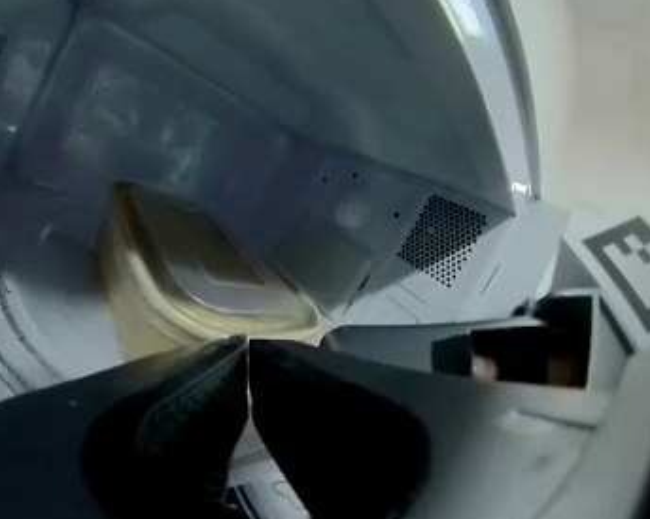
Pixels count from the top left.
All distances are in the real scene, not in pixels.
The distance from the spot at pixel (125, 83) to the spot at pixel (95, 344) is 245 mm.
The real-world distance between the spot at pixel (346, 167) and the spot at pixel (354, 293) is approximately 125 mm.
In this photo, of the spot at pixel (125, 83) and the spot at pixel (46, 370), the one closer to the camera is the spot at pixel (46, 370).
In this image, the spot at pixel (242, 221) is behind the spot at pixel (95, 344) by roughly 247 mm.
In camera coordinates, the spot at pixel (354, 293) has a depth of 253 mm.
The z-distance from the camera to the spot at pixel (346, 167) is 284 mm.
